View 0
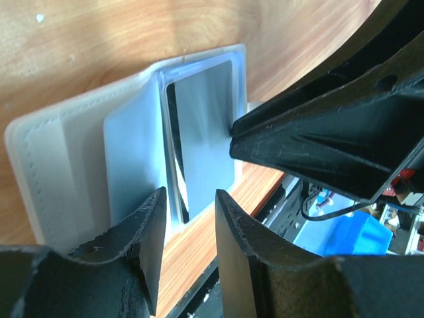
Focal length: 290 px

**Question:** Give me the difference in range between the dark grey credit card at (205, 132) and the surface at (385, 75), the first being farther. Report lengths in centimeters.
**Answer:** 4.5 cm

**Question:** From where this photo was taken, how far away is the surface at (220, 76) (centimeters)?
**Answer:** 17.3 cm

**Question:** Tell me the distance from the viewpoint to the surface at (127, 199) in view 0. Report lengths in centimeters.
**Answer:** 13.2 cm

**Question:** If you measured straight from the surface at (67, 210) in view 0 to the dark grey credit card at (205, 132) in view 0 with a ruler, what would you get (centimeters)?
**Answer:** 8.7 cm

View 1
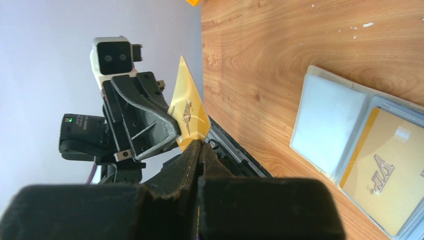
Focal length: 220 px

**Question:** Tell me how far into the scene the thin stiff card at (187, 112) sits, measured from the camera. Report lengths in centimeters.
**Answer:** 15.6 cm

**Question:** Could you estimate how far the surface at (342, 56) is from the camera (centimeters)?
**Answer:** 19.8 cm

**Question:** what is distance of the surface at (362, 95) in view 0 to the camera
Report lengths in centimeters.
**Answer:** 12.7 cm

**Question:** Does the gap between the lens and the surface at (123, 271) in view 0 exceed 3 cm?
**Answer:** yes

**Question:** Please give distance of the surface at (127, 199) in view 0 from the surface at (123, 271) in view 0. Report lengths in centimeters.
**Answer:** 8.4 cm

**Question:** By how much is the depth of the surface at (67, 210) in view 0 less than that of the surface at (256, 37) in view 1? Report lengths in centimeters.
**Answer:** 23.0 cm

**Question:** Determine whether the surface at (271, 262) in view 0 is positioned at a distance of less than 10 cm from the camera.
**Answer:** yes

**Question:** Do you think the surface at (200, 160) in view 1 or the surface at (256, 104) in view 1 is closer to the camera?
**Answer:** the surface at (200, 160) in view 1

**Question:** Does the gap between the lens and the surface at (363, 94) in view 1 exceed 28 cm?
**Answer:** no

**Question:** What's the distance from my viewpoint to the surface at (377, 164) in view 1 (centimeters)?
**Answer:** 16.8 cm

